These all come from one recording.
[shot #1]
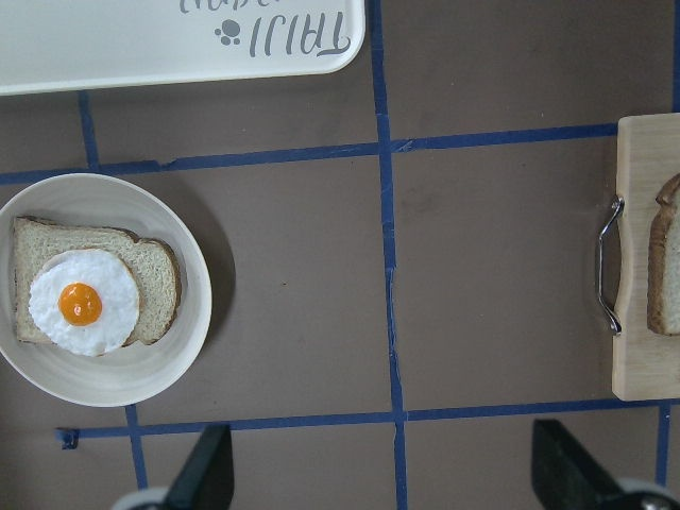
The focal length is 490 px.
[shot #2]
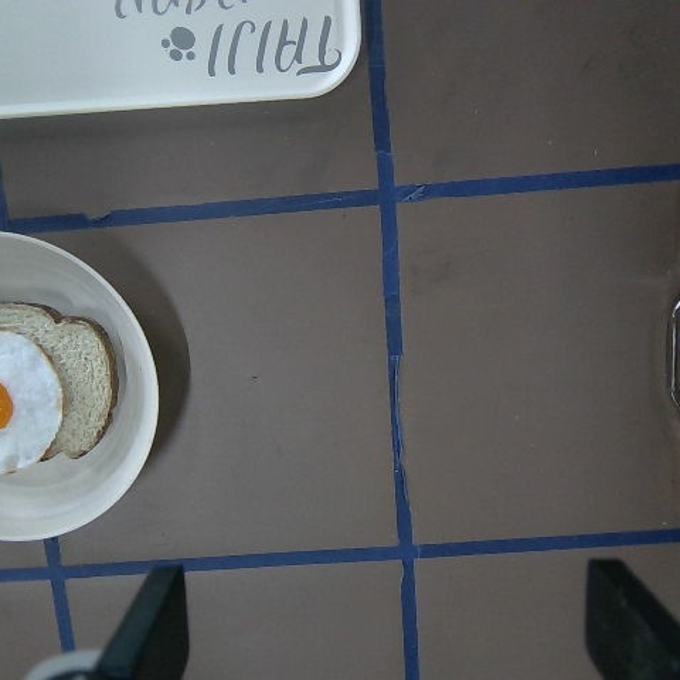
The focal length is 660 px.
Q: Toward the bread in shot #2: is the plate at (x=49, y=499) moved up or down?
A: up
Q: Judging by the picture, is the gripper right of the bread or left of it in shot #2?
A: right
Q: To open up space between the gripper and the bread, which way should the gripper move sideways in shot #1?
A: right
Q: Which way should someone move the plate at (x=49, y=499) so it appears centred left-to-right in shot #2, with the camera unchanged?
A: right
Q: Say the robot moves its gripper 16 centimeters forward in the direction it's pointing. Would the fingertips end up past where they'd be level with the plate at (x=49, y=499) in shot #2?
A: no
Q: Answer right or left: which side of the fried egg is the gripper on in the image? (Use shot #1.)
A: right
